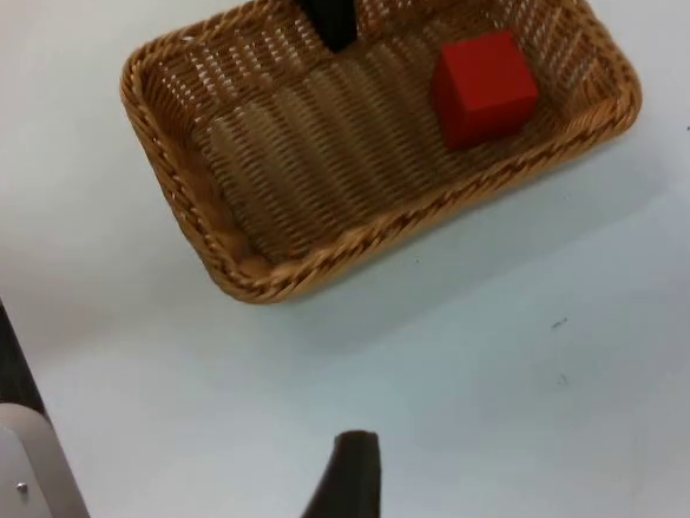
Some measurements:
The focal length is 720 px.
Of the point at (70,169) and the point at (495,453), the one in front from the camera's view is the point at (495,453).
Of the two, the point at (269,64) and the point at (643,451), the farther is the point at (269,64).
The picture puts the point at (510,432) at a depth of 438 mm.
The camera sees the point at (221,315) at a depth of 468 mm.
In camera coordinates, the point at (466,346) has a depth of 459 mm.
